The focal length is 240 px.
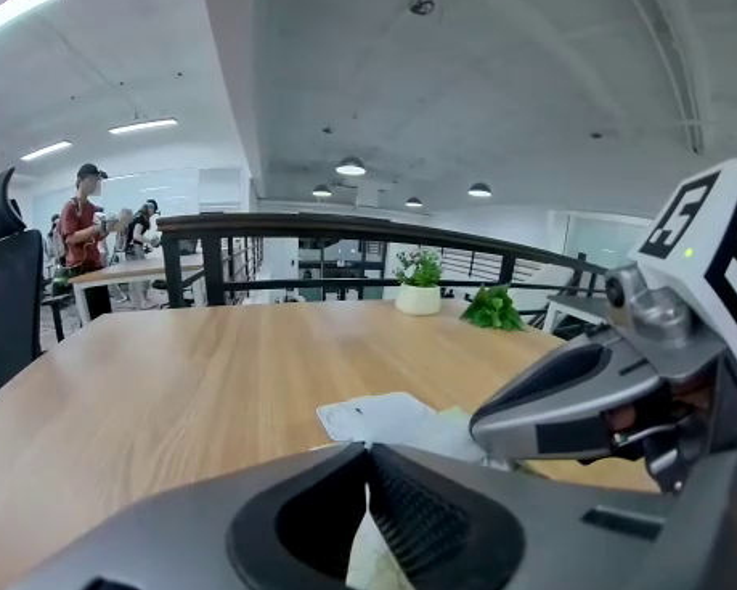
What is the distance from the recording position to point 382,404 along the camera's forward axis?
0.195 m

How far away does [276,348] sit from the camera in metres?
0.398

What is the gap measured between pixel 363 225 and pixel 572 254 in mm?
6003

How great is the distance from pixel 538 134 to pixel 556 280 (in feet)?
9.026

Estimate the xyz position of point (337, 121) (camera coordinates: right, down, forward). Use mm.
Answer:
(-520, -3097, 3904)

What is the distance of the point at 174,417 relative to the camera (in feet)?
0.675

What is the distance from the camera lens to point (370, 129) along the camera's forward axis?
13.674 feet

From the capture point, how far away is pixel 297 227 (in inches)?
30.76

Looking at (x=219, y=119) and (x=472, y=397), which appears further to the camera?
(x=219, y=119)

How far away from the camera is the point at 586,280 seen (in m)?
4.102

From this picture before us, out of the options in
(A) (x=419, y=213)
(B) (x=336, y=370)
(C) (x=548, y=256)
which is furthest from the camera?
(A) (x=419, y=213)

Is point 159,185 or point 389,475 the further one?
point 159,185

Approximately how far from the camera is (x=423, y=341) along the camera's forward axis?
1.575ft

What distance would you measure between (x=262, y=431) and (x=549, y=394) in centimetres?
24.7

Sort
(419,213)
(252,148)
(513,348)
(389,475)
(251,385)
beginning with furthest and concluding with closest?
(419,213) → (252,148) → (513,348) → (251,385) → (389,475)

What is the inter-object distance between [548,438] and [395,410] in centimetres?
12.0

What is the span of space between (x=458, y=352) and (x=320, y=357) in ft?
0.844

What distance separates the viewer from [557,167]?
429.8 centimetres

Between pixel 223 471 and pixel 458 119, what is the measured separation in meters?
5.112

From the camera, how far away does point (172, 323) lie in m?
0.459

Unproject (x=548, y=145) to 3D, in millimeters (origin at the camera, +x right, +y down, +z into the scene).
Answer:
(3460, -3001, 3817)

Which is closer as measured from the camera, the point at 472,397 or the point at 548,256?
the point at 472,397

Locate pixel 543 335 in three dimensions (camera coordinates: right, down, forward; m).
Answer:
(0.483, 0.100, 0.583)
